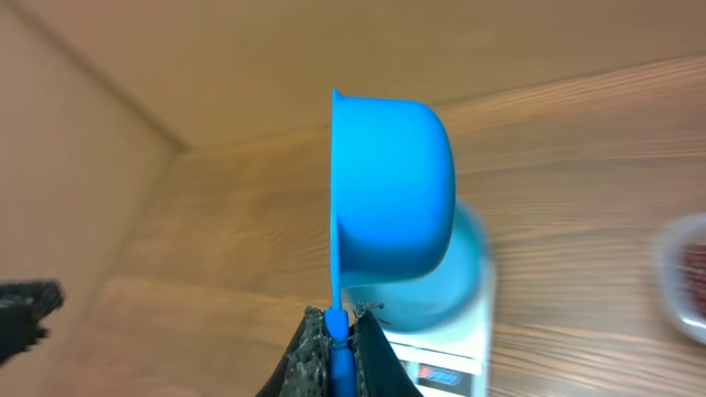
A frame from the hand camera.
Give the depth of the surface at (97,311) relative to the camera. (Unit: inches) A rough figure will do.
32 inches
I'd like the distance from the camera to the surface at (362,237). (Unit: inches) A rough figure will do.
4 inches
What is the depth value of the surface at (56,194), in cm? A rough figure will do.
77 centimeters
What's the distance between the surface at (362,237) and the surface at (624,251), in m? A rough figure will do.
0.42 meters
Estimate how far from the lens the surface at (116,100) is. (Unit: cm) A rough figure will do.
89 centimeters
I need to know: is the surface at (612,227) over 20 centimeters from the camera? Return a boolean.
true
